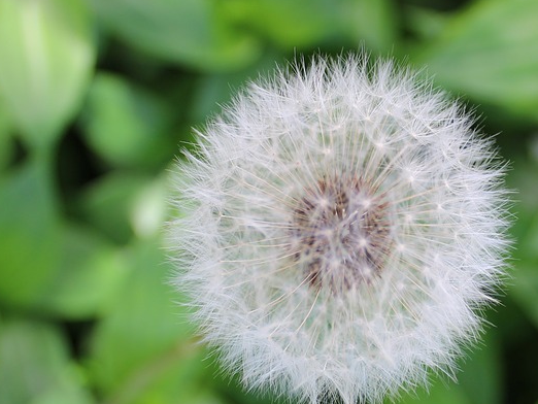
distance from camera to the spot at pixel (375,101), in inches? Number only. 6.5
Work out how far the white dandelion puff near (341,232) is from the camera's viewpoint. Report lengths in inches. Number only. 6.2
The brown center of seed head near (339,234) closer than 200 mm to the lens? Yes.
